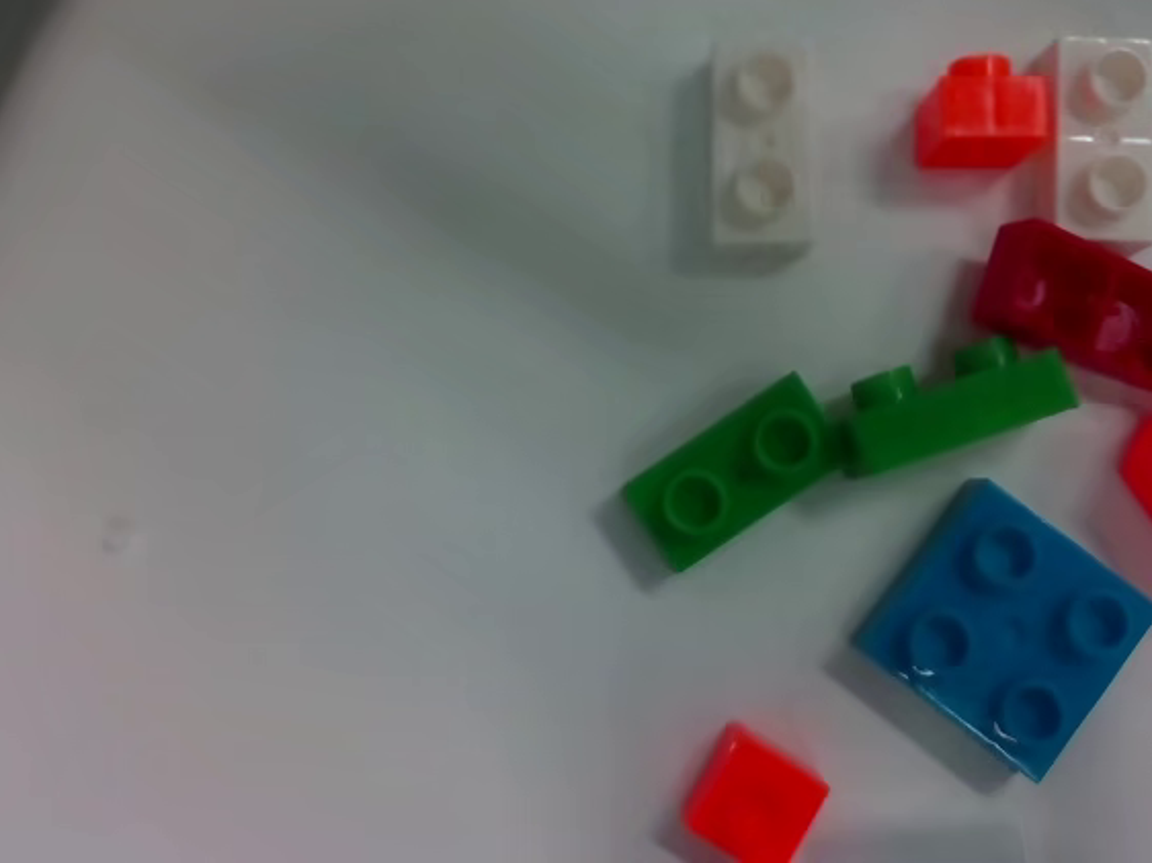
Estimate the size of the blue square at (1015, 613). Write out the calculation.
Physical size ≈ 3.1 cm
Edges: (943, 712), (1071, 539)
Apparent size = √((1071 − 943)² + (712 − 539)²) = 215 px
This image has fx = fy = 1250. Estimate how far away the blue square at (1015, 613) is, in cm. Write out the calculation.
Depth = focal length × physical size ÷ apparent size = 1250 × 3.1 ÷ 215 = 18.0 cm
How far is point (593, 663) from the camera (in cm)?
18.7
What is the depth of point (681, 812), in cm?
18.4
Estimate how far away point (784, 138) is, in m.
0.183
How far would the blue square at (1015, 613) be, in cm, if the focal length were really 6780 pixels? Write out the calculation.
Depth = focal length × physical size ÷ apparent size = 6780 × 3.1 ÷ 215 = 97.8 cm
